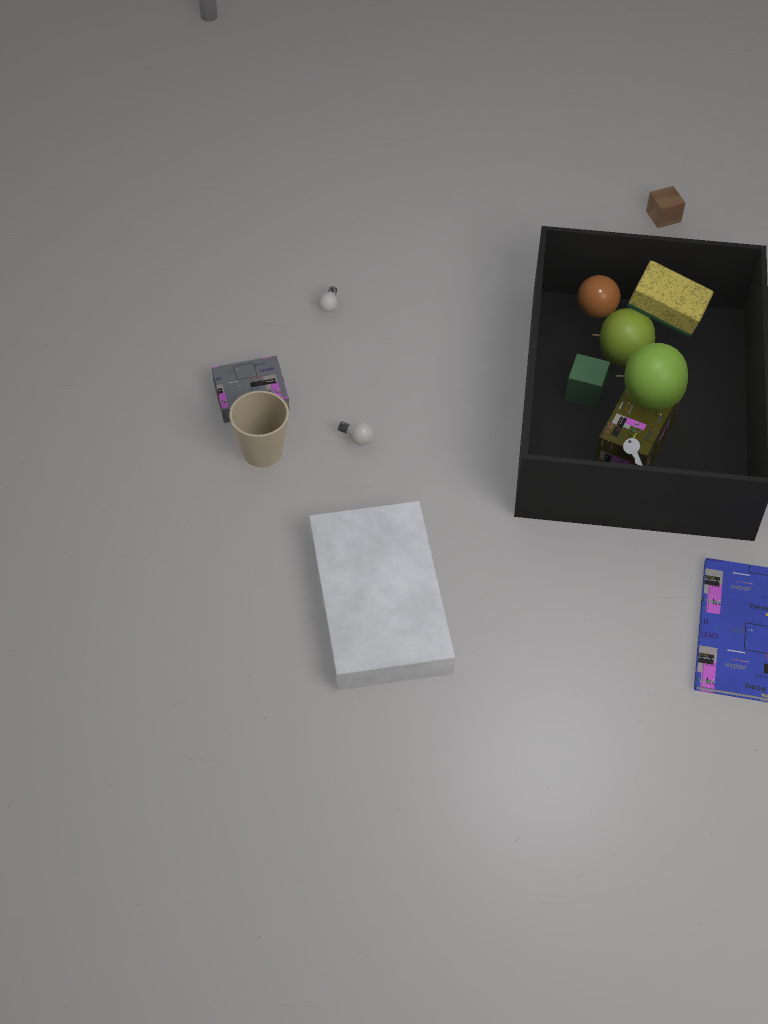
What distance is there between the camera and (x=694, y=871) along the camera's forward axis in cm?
166.1

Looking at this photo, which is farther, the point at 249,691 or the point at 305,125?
the point at 305,125

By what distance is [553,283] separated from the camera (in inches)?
84.56

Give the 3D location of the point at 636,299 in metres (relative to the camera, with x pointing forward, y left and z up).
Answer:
(2.022, -0.332, 0.279)

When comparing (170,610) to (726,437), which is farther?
(726,437)

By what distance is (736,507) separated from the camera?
1.867m

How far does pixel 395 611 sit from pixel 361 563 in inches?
3.11

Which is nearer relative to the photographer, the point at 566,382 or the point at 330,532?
the point at 330,532

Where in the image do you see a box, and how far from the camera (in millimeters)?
(247,381), 2028 millimeters

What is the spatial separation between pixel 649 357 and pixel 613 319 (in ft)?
0.550

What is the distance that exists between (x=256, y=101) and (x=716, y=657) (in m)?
1.167

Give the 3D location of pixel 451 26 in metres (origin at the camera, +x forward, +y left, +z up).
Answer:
(2.517, -0.110, 0.794)

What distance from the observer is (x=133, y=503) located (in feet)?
6.381

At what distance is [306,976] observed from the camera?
1.591 meters

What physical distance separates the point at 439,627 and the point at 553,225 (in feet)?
2.413

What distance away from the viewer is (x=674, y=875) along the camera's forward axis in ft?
5.441

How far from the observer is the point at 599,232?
2066mm

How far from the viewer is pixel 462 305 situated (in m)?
2.150
